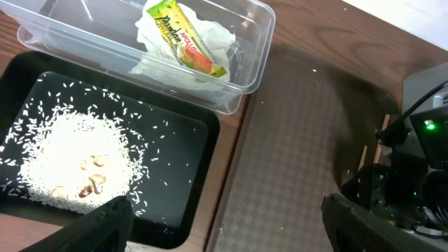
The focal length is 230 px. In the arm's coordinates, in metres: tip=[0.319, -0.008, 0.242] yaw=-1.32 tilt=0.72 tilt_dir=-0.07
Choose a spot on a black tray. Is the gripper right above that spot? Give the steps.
Black tray: pixel (181, 140)
Where the gripper would land: (178, 185)
Offset right in the image ≈ 0.000 m
Offset up in the image ≈ 0.066 m
Image right, in the arm's axes = (cos(yaw), sin(yaw)) = (cos(-1.32), sin(-1.32)) = (0.248, -0.969)
Image up, in the arm's axes = (-sin(yaw), cos(yaw)) = (0.969, 0.248)
Move = offset right × image right + offset up × image up = 0.000 × (0.248, -0.969) + 0.066 × (0.969, 0.248) = (0.064, 0.016) m
Target = tip + move = (0.319, -0.008) + (0.064, 0.016) = (0.383, 0.008) m
Distance to move = √(0.064² + 0.016²) = 0.066 m
Lined up (within 0.02 m)? 0.066 ≥ 0.02, so no
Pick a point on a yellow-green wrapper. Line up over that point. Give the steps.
Yellow-green wrapper: pixel (186, 38)
Where the gripper would land: (178, 185)
Offset right in the image ≈ -0.004 m
Offset up in the image ≈ 0.209 m
Image right, in the arm's axes = (cos(yaw), sin(yaw)) = (cos(-1.32), sin(-1.32)) = (0.248, -0.969)
Image up, in the arm's axes = (-sin(yaw), cos(yaw)) = (0.969, 0.248)
Move = offset right × image right + offset up × image up = -0.004 × (0.248, -0.969) + 0.209 × (0.969, 0.248) = (0.202, 0.056) m
Target = tip + move = (0.319, -0.008) + (0.202, 0.056) = (0.521, 0.048) m
Distance to move = √(0.202² + 0.056²) = 0.210 m
Lined up before the move (within 0.02 m)? 0.210 ≥ 0.02, so no
